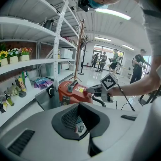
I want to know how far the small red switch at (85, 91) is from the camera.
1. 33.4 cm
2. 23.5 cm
1
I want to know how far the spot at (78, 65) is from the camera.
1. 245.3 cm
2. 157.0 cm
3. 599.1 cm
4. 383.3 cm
1
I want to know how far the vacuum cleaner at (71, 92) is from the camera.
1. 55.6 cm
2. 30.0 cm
2
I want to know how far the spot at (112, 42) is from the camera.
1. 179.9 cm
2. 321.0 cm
2
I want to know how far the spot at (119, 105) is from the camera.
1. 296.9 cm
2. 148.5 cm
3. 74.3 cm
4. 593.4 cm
3
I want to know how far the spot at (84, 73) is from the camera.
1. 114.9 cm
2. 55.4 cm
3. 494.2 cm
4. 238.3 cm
4
